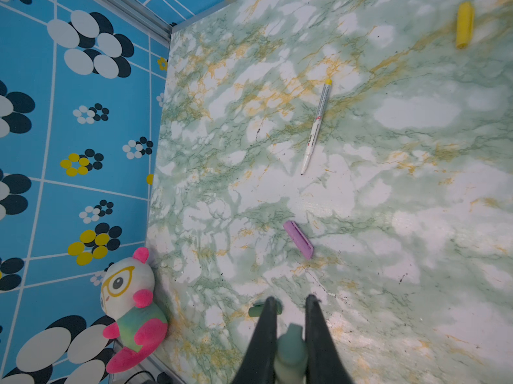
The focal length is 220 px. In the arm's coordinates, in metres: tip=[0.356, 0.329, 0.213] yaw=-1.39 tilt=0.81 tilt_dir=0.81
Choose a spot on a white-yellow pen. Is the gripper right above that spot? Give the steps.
White-yellow pen: at (328, 81)
Where the gripper would land: (370, 252)
Offset right in the image ~ -0.038 m
Offset up in the image ~ 0.213 m
Image right, in the arm's axes = (cos(yaw), sin(yaw)) = (cos(-1.39), sin(-1.39)) = (0.180, -0.984)
Image up, in the arm's axes = (-sin(yaw), cos(yaw)) = (0.984, 0.180)
Move = offset right * image right + offset up * image up = -0.038 * (0.180, -0.984) + 0.213 * (0.984, 0.180) = (0.203, 0.076) m
Goal = tip + move = (0.356, 0.329) + (0.203, 0.076) = (0.559, 0.405) m
Length of the move = sqrt(0.203**2 + 0.076**2) = 0.217 m
Lined up (within 0.02 m)? 0.217 >= 0.02, so no
